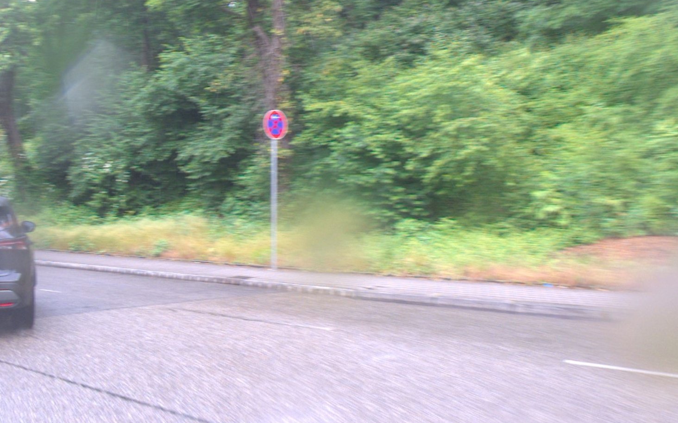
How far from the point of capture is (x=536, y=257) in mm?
13550

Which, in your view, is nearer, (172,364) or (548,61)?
(172,364)

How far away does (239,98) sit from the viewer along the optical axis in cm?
2296

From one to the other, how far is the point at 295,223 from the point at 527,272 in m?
8.88

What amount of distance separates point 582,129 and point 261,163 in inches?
336

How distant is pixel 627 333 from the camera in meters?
8.81

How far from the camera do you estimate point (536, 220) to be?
15793 millimetres

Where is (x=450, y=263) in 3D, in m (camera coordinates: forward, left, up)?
(13.62, -2.03, -0.90)

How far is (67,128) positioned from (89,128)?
1370mm

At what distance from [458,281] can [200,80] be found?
43.0 ft

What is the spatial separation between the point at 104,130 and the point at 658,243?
19.1 metres

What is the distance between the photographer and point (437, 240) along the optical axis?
49.6ft

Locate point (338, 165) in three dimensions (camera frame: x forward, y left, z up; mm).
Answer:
(17605, 6, 1039)

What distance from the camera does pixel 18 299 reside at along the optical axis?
26.4ft

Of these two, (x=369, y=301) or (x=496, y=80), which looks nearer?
(x=369, y=301)

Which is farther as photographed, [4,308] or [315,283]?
[315,283]

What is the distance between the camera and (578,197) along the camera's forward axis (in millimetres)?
15931

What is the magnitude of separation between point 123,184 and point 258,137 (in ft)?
16.8

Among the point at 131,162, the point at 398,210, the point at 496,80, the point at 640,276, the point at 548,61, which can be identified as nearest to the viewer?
the point at 640,276

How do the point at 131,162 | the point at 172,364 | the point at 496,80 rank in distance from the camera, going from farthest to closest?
the point at 131,162 → the point at 496,80 → the point at 172,364

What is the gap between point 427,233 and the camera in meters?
16.4

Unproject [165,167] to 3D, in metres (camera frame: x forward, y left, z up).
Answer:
(26.21, 6.10, 1.48)

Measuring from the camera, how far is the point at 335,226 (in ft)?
61.0
